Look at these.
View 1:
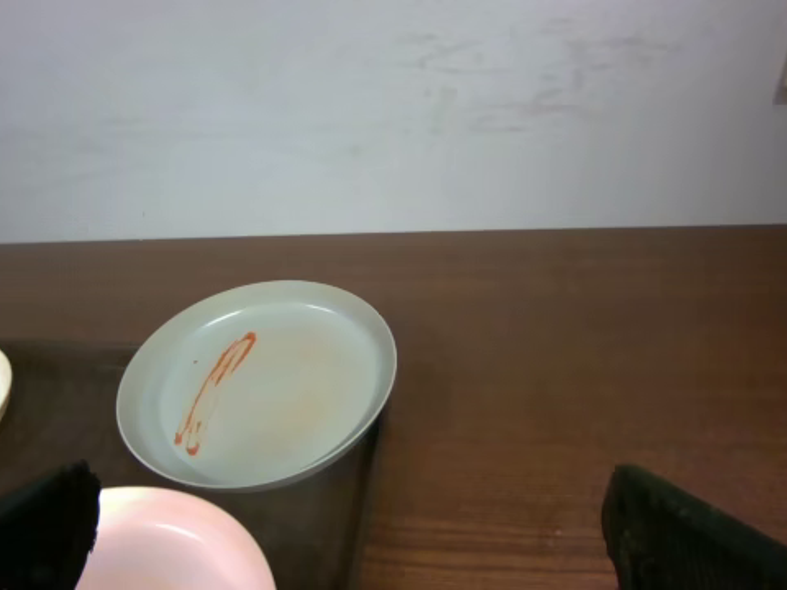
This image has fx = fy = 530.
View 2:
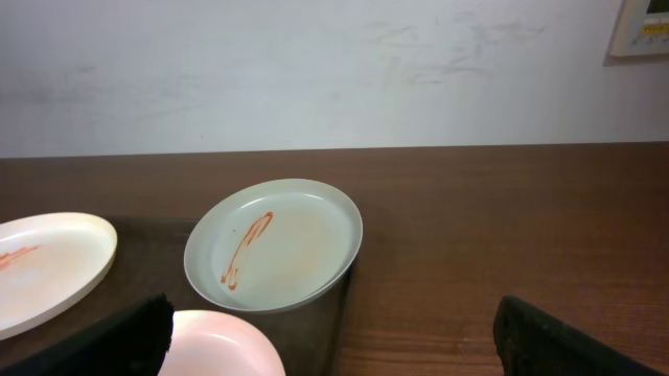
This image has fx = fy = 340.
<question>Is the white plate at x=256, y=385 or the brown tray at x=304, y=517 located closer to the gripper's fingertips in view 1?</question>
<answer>The brown tray</answer>
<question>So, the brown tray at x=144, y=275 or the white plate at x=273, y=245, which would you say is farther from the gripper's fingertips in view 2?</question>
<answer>The brown tray</answer>
